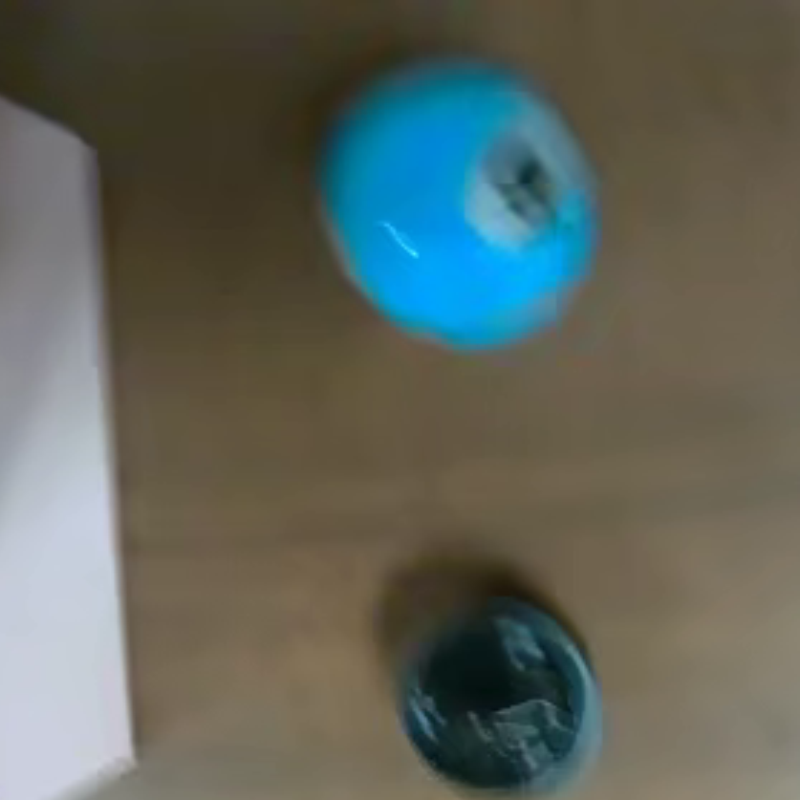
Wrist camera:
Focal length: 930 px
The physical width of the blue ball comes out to 5.8 centimeters.
